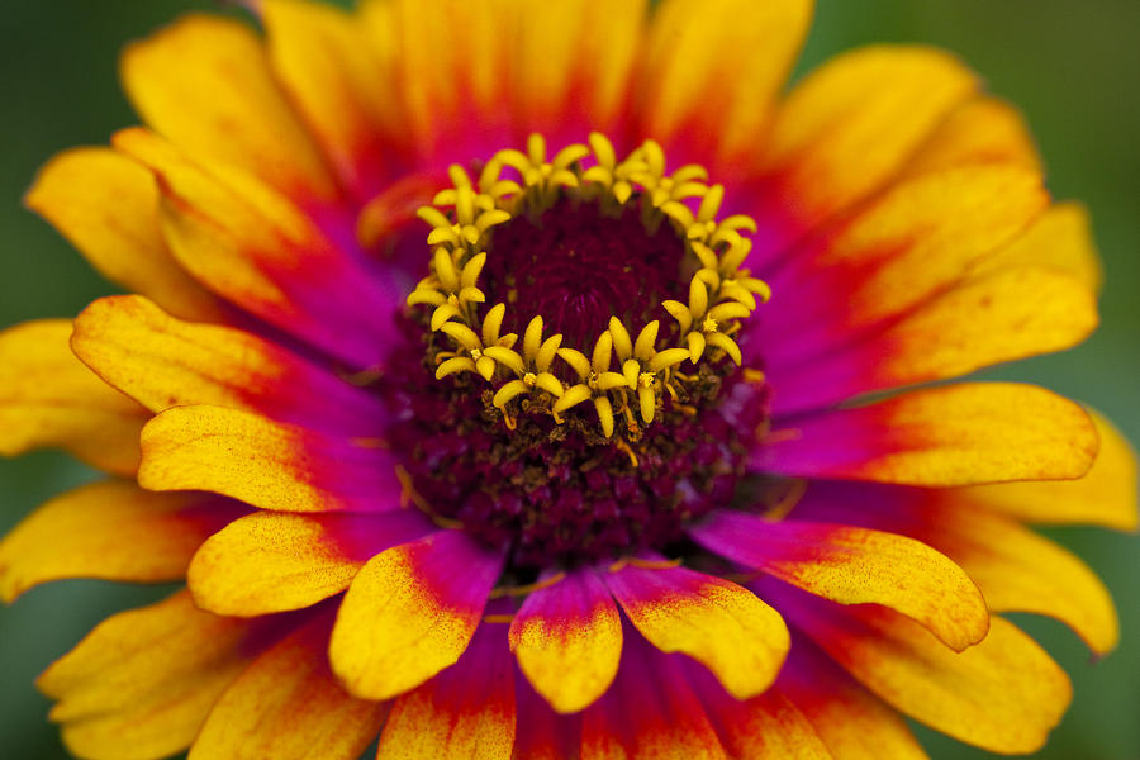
Tell me the actual length of the orange petal @ [940, 438]. Tell me briefly.
Answer:
Around 19 mm long.
If you measured straight from the orange petal @ [940, 438] to the ring of yellow stamens @ [537, 356] with a ruler, what would you get? Tell me briefly.
Answer:
Around 23 mm.
What's the dark red center florets @ [571, 459]'s width? Tell me briefly.
Answer:
It measures about 20 mm.
Verify: width of the ring of yellow stamens > 40 mm? Answer yes or no.
Answer:
No.
What size is the dark purple flower center along its longest edge? Tell me briefly.
Answer:
It measures roughly 12 mm.
